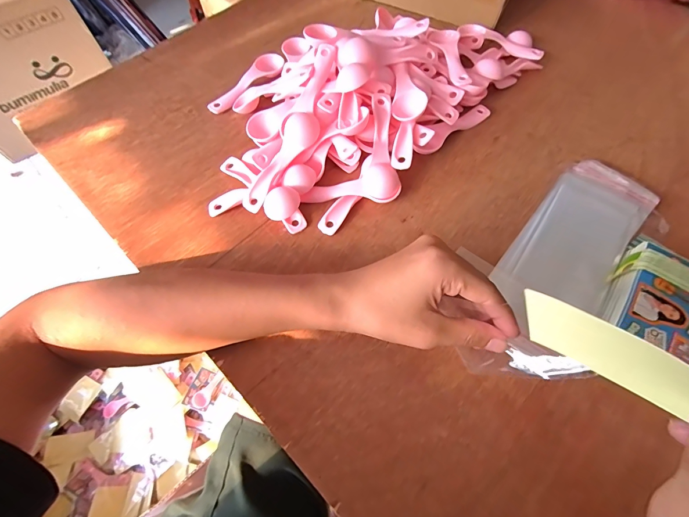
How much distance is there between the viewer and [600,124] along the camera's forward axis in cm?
40.8

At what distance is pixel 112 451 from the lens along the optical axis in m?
0.83

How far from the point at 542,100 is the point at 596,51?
0.492ft

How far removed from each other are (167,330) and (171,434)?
732mm

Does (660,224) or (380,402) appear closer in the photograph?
(380,402)

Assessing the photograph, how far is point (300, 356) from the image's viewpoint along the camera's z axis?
0.29 meters

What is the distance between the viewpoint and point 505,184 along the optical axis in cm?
36.9

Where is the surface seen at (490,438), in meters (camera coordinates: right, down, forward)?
(0.114, 0.140, 0.263)

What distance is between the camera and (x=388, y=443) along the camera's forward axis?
0.26 meters

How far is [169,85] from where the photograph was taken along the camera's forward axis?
17.39 inches

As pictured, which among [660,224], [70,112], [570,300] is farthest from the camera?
[70,112]

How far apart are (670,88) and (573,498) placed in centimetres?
50.5

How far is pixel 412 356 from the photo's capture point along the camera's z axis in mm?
290

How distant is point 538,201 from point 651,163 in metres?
0.15

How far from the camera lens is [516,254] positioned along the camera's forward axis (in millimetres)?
324

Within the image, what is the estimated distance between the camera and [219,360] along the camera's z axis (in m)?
0.29

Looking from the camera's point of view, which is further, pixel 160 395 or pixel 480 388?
pixel 160 395

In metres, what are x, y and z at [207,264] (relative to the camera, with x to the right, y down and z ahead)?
(-0.135, 0.006, 0.331)

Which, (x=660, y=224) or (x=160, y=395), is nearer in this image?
(x=660, y=224)

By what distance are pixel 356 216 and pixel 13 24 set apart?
2071 millimetres

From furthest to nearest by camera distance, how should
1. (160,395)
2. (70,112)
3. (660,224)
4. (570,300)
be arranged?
1. (160,395)
2. (70,112)
3. (660,224)
4. (570,300)

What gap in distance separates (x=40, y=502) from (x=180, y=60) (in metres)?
0.50

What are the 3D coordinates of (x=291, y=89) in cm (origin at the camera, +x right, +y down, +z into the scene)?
(-5.8, -18.8, 37.5)
